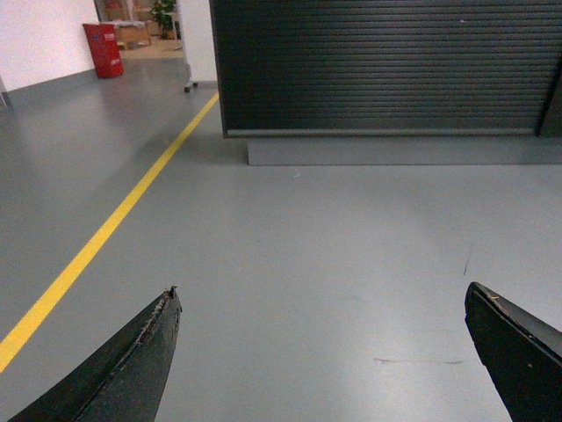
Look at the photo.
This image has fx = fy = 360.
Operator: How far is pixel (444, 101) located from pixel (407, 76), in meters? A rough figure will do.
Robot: Around 0.2 metres.
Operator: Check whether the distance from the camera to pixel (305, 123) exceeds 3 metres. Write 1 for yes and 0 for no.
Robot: 0
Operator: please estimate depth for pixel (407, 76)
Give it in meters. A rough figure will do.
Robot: Around 1.4 metres.
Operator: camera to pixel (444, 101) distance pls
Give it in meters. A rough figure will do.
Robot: Around 1.4 metres.
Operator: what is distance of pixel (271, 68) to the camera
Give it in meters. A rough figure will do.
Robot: Around 1.4 metres.
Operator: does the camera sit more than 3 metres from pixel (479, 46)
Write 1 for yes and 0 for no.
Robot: 0
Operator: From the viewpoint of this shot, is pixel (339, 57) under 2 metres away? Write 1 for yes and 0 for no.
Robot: 1
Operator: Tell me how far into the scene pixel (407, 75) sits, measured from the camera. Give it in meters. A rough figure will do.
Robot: Around 1.4 metres.
